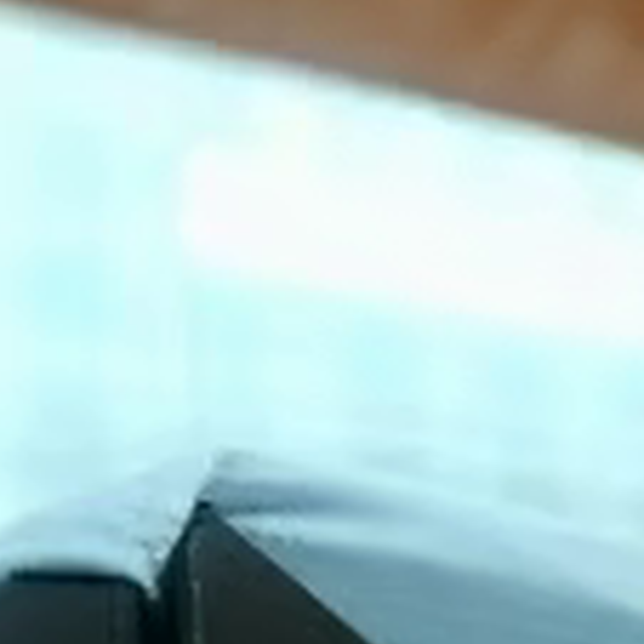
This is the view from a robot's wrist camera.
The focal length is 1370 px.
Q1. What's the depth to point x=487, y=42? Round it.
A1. 30in

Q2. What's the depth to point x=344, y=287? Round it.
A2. 26in

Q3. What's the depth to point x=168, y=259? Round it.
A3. 24in

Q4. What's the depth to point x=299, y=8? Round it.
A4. 28in

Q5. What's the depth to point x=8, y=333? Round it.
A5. 22in

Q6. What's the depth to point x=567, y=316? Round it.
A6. 28in

